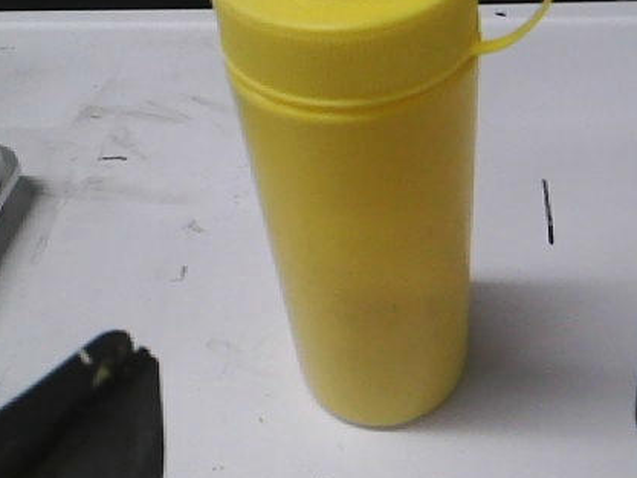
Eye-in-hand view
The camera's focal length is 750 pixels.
(1) Tell me the distance from the viewpoint to the surface at (585, 254). Tell me briefly.
Solution: The surface at (585, 254) sits about 0.302 metres away.
(2) how much deeper in the frame is the surface at (148, 95) than the surface at (587, 338)
Tell me briefly.
Solution: Around 0.127 metres deeper.
(3) camera to the surface at (245, 399) longer than camera to the surface at (619, 55)? Reply YES or NO.
Solution: NO.
(4) closer to camera: the surface at (517, 402) or the surface at (25, 345)? Tell me briefly.
Solution: The surface at (517, 402) is closest.
(5) What's the as-the-crow-flies distance from the surface at (25, 345) to the surface at (587, 338)? Tell me briefly.
Solution: Best guess: 0.213 metres.
